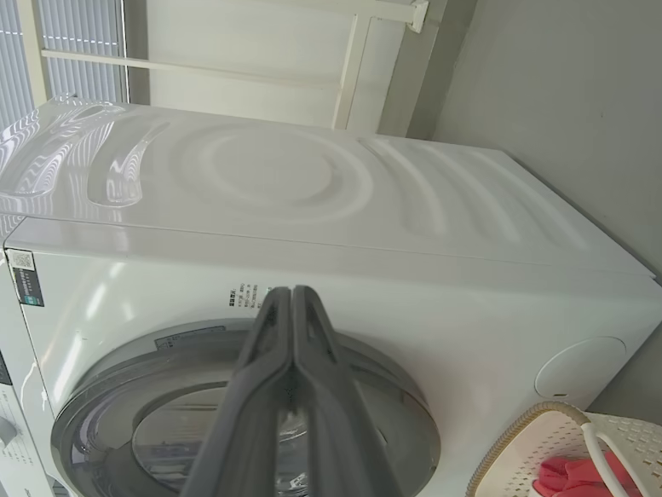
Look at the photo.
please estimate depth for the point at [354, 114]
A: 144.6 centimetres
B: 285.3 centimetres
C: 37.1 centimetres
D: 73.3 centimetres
A
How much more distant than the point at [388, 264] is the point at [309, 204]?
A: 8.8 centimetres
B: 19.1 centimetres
A
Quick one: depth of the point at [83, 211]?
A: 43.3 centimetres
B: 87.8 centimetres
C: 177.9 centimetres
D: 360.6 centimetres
A
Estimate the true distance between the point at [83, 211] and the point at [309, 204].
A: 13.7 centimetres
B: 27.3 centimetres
B
